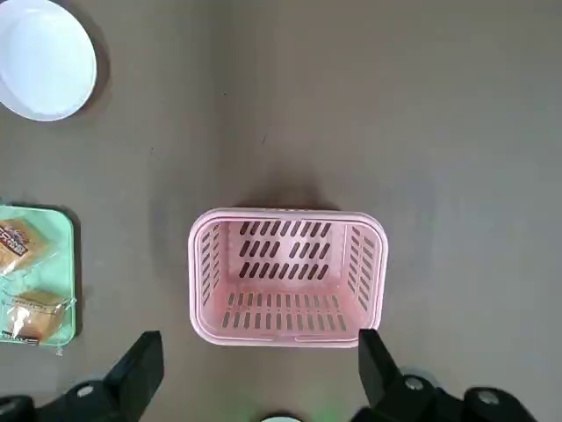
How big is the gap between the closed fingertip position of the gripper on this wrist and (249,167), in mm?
461

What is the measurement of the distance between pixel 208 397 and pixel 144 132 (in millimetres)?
531

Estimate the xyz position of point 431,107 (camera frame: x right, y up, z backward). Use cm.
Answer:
(25.5, 17.9, -57.6)

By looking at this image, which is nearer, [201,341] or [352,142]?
[352,142]

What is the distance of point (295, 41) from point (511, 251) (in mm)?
542

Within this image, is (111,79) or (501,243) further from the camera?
(501,243)

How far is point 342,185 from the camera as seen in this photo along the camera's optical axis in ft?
1.976

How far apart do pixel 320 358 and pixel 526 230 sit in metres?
0.455

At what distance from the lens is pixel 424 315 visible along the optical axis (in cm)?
65.4

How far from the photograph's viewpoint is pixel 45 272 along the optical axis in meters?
0.629

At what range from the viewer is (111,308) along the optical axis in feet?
2.122

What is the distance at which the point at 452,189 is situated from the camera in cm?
60.5

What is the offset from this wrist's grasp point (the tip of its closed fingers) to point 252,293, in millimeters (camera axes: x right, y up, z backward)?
(-46, -92, -464)

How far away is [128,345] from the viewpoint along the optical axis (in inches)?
26.09

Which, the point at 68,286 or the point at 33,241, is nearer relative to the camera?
the point at 33,241

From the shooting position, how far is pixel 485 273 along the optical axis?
63.8 centimetres

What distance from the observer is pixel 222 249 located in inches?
23.79

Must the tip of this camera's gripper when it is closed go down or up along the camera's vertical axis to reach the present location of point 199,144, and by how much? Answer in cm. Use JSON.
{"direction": "up", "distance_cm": 17.2}

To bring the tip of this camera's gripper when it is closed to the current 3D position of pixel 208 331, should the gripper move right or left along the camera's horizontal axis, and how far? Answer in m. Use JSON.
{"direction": "left", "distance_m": 0.098}

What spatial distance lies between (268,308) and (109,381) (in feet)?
1.577

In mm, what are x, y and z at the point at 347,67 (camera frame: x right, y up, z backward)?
(108, 241, -562)

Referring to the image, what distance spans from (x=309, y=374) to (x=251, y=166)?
0.425 metres

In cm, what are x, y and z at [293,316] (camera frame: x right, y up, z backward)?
(1.9, -16.8, -55.3)

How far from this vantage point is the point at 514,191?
60.7cm

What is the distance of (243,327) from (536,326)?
1.896ft
